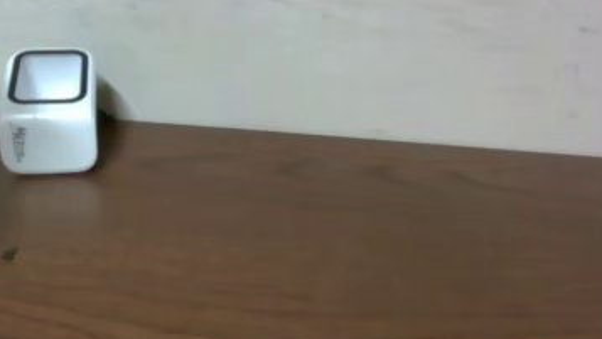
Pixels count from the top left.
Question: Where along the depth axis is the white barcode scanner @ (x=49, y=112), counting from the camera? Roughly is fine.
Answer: From the viewpoint of this photo, the white barcode scanner @ (x=49, y=112) is 46 cm away.

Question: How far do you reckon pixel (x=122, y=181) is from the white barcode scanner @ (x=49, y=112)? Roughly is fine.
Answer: The segment joining pixel (x=122, y=181) and the white barcode scanner @ (x=49, y=112) has a length of 9 cm.

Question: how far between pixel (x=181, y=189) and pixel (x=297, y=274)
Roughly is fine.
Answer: The Euclidean distance from pixel (x=181, y=189) to pixel (x=297, y=274) measures 15 cm.

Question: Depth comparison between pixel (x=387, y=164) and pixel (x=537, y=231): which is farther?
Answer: Out of pixel (x=387, y=164) and pixel (x=537, y=231), the one further from the camera is pixel (x=387, y=164).

